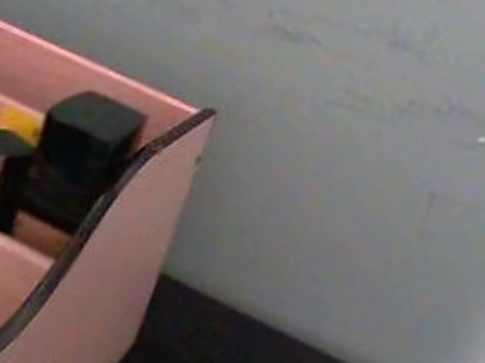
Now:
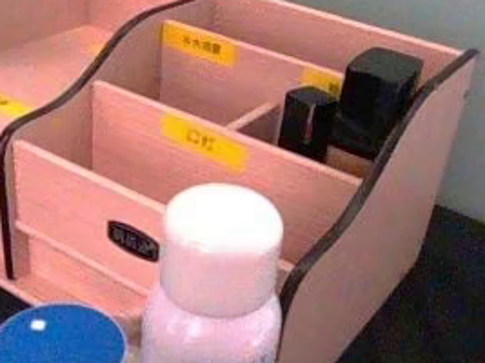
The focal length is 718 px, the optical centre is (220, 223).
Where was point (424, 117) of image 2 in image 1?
[142, 183]
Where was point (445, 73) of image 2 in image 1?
[173, 135]
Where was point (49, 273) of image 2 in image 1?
out of view
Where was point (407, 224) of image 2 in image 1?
[119, 308]
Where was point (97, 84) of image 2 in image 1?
out of view
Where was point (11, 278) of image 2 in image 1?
out of view
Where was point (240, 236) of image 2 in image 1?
out of view
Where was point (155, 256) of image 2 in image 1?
out of view
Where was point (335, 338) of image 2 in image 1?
out of view
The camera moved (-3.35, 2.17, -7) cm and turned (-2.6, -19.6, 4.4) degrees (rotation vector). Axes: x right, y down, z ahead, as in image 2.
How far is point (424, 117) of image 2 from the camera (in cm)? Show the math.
Same point in image 1: (142, 183)
Lens distortion: small
With the camera's turn undone = (142, 183) rotated by (2.6, 19.6, -4.4) degrees = (387, 145)
Parallax in x = 387 - 424 = -37 px
Pixels from centre = 387 - 220 = 167 px
Depth = (focal length × move right - pixels from centre × move ahead) / parallax = (718 × (-3.35) - 167 × (-7)) / (-37) = (-2405.3 - (-1169)) / (-37) = -1236.3 / (-37) = 33.4 cm
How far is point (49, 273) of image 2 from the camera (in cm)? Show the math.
Same point in image 1: out of view, so can't triangulate
Depth by eye ≈ 38.5 cm
